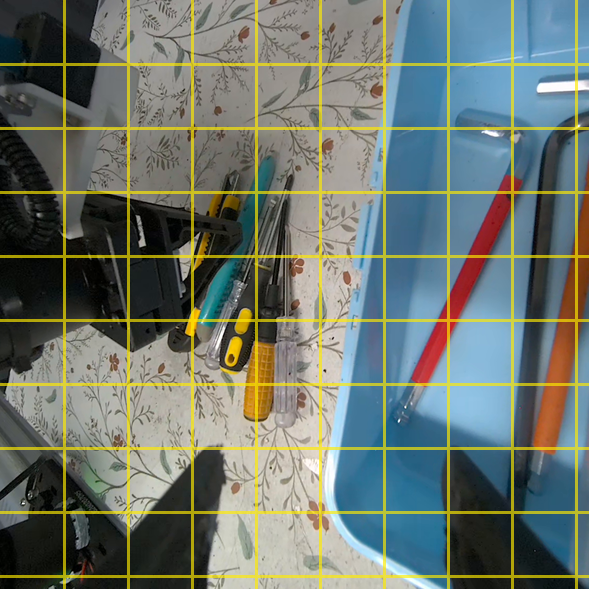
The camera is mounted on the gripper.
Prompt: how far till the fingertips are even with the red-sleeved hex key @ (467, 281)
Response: 119 mm

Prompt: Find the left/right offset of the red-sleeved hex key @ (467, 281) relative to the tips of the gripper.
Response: 82 mm right

